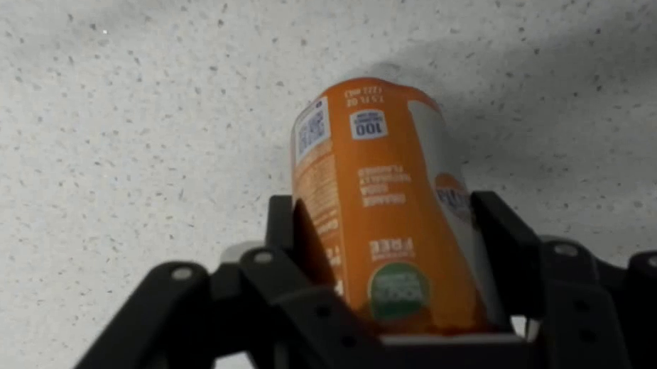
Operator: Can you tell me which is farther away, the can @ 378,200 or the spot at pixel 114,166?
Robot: spot at pixel 114,166
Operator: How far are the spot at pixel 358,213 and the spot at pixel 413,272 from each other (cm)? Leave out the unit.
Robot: 2.3
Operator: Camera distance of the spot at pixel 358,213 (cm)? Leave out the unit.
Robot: 14.2
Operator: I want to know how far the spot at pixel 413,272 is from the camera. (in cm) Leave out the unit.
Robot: 13.0
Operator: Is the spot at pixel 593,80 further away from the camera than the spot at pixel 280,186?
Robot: Nope.
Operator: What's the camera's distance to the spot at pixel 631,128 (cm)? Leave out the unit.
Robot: 22.6
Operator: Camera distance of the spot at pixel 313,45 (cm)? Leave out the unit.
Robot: 20.2
